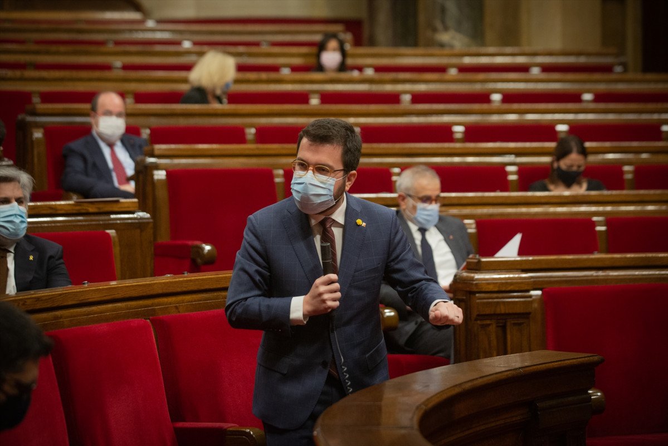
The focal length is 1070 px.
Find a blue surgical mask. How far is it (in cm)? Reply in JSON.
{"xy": [313, 193], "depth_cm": 265.4}
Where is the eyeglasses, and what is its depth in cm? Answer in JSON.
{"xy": [316, 170], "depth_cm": 268.0}
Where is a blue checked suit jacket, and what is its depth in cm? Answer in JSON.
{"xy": [293, 274], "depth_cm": 267.9}
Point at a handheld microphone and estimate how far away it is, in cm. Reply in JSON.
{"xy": [327, 269], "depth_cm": 257.5}
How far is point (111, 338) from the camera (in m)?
2.795
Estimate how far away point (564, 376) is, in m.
2.798
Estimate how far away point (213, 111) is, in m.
5.613
